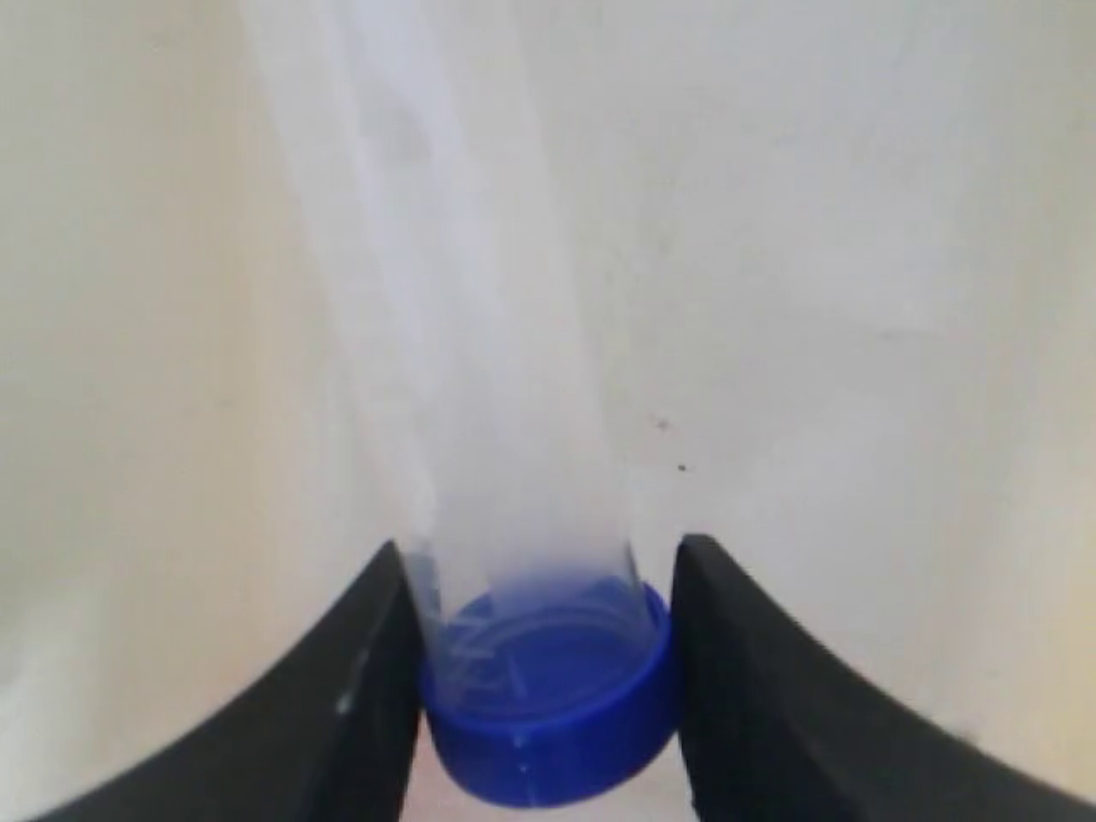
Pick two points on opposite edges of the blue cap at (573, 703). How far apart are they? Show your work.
True size ≈ 2.8 cm
Edges: (436, 743), (676, 674)
Size in the image = √((676 − 436)² + (743 − 674)²) = 250 px
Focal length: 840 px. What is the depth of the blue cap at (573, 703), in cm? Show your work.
Depth = focal length × true size / size in the image = 840 × 2.8 / 250 = 9.4 cm
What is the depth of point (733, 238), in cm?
14.3
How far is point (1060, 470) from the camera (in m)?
0.147
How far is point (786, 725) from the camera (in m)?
0.073
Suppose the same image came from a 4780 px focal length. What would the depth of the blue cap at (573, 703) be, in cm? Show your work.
Depth = focal length × true size / size in the image = 4780 × 2.8 / 250 = 53.5 cm
